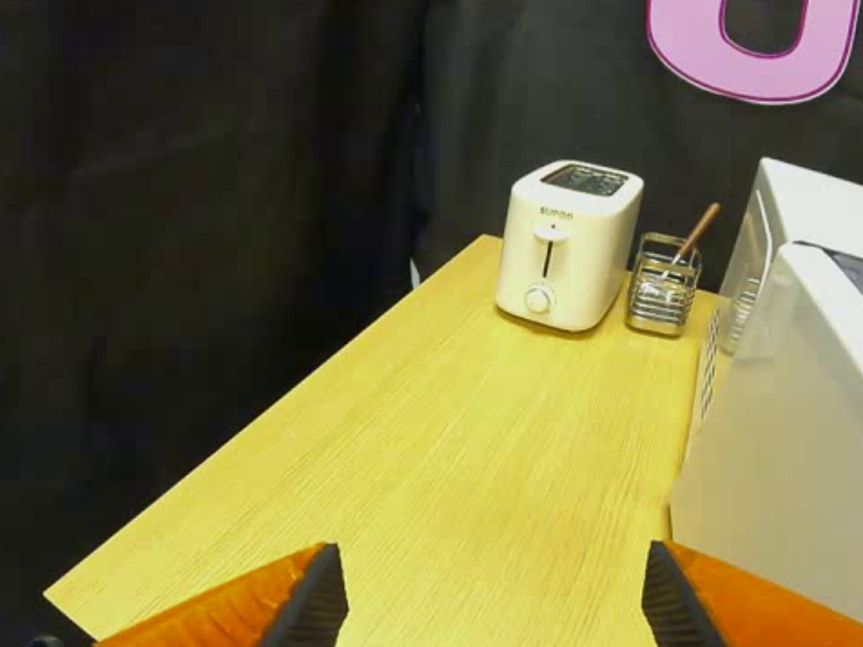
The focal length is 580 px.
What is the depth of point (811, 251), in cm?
29.5
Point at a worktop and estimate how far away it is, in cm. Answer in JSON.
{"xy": [463, 510], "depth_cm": 39.3}
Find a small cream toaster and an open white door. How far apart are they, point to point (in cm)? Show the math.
Small cream toaster: at (568, 247), depth ≈ 59.3 cm
Open white door: at (854, 492), depth ≈ 17.5 cm
Gap in the image plane ≈ 15.8 cm
Depth gap = 59.3 - 17.5 = 41.8 cm
Distance = √(gap in the image plane² + depth gap²) = √(15.8² + 41.8²) = 44.7 cm
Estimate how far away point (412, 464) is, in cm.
42.8
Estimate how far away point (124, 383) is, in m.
0.48
